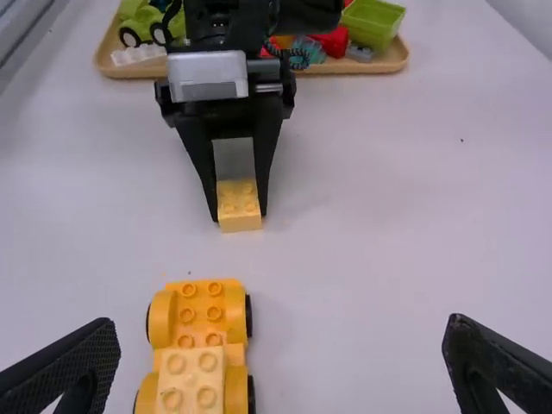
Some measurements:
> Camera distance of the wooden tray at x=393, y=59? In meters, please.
I'd say 0.418 m.
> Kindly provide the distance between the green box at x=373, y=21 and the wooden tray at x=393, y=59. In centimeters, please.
Best guess: 5.6 cm.
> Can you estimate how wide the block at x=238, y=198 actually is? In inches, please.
Approximately 1.2 in.
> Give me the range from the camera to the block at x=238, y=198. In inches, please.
The depth is 10.2 in.
